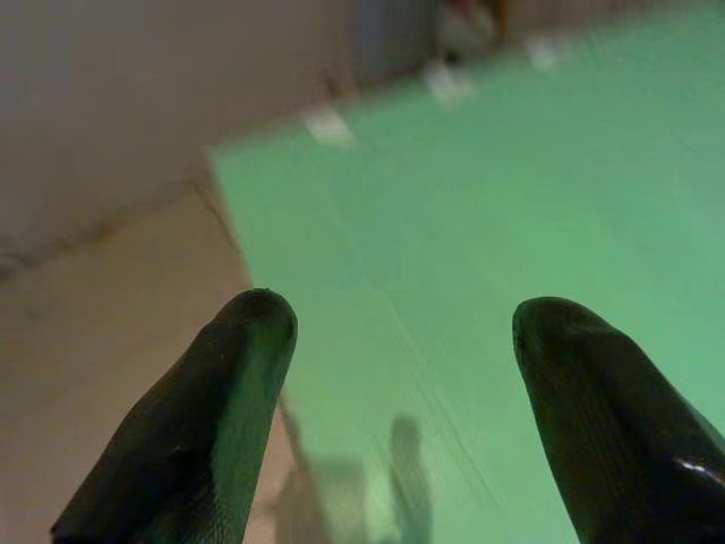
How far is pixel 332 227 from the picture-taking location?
363 millimetres

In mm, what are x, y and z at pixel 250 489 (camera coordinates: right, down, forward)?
(-21, 39, 83)

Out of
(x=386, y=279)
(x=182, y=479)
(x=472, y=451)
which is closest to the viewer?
(x=182, y=479)

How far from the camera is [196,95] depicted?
35.41 inches

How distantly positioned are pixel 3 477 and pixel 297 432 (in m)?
0.80

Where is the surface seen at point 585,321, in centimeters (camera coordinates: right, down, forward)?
(3.9, 0.8, 8.2)

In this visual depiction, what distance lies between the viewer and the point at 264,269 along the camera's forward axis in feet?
1.11

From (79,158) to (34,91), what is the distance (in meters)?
0.13

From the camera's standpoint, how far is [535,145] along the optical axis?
1.341 feet

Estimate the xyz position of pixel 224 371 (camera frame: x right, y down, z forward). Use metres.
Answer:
(-0.021, 0.014, 0.068)

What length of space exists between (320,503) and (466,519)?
72 mm

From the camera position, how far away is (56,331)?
0.88 metres

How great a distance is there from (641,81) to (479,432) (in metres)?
0.42

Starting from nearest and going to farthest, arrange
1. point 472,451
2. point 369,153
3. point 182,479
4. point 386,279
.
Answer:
point 182,479, point 472,451, point 386,279, point 369,153

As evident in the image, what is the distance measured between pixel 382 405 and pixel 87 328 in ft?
2.70

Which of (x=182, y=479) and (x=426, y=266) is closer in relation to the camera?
(x=182, y=479)

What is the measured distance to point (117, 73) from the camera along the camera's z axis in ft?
2.70

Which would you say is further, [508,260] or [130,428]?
[508,260]

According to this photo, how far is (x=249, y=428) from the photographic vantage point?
0.08 metres

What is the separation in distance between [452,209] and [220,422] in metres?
0.32

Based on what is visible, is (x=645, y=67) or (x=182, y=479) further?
(x=645, y=67)

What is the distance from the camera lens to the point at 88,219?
945mm

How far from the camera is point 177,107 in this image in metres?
0.90
